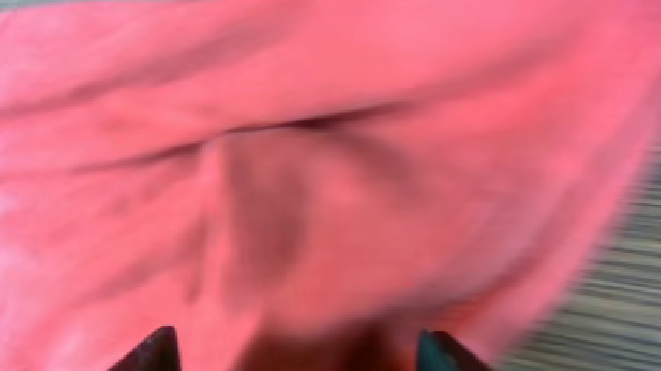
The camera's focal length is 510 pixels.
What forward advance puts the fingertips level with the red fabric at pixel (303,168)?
About 0.040 m.

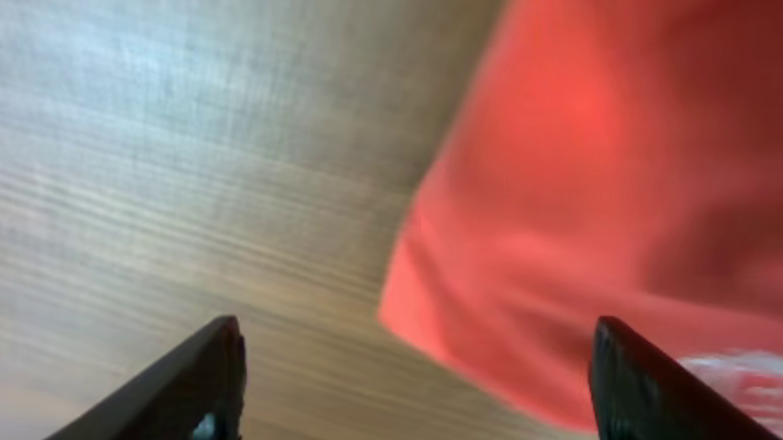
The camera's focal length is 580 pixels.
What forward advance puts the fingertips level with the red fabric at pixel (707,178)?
About 0.053 m.

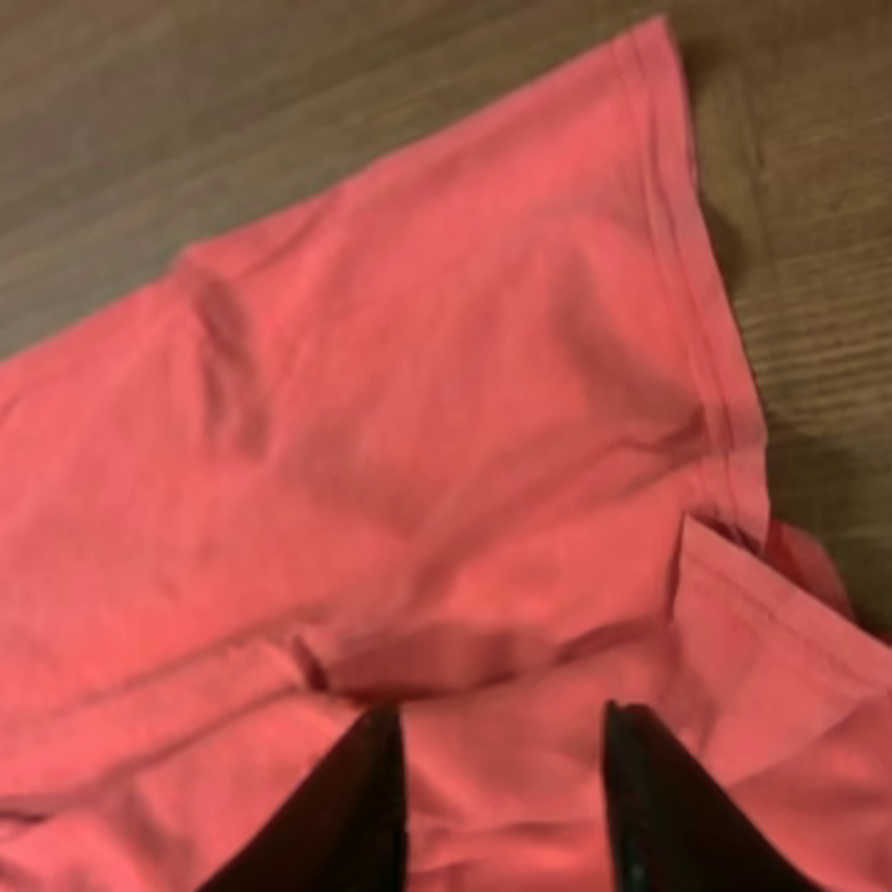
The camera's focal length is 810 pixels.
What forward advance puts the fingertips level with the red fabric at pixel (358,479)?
About 0.156 m.

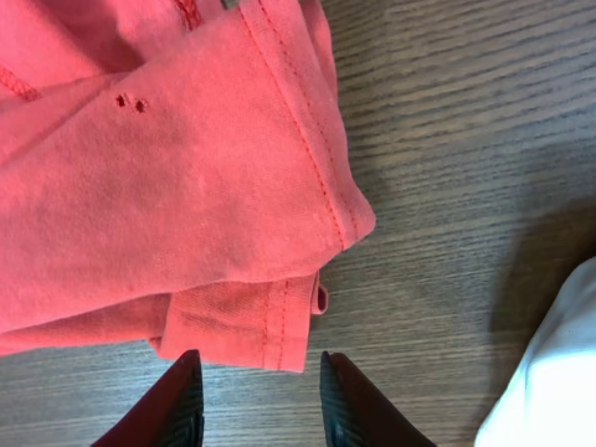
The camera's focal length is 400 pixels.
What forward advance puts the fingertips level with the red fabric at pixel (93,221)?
About 0.047 m.

